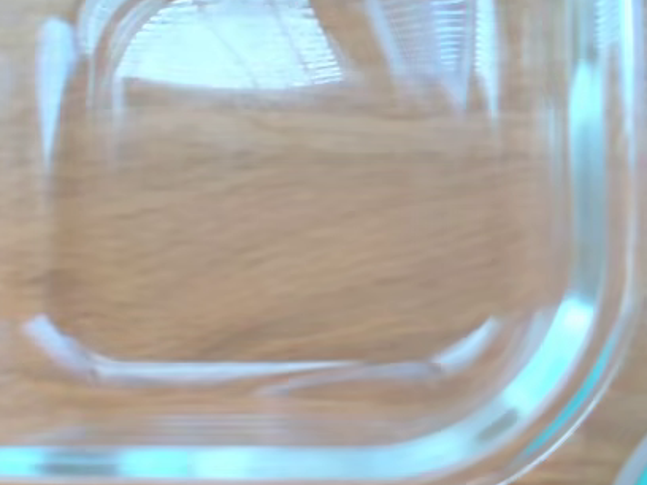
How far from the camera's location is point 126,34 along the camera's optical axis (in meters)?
0.21

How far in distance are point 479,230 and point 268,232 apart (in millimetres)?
43

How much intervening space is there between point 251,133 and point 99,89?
37 mm

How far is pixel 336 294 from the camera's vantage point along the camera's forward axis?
193 mm

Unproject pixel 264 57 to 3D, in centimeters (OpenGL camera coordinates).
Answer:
(-1.3, 3.9, -20.5)

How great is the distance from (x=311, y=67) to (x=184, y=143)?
32mm

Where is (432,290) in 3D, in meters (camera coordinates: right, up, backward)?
(0.022, -0.010, -0.189)

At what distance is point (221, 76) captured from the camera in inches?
8.13

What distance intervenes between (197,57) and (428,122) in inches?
2.08

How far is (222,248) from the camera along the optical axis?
0.656ft

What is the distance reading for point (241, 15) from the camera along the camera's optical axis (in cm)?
20.8

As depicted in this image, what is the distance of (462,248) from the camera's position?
0.19 metres

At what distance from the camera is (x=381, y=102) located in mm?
199

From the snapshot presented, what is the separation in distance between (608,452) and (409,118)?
0.08 metres

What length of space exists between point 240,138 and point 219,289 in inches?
1.28

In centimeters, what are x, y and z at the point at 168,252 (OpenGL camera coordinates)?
(-3.3, -0.2, -20.2)

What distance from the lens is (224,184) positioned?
0.663 feet

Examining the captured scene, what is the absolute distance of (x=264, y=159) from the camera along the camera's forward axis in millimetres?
201
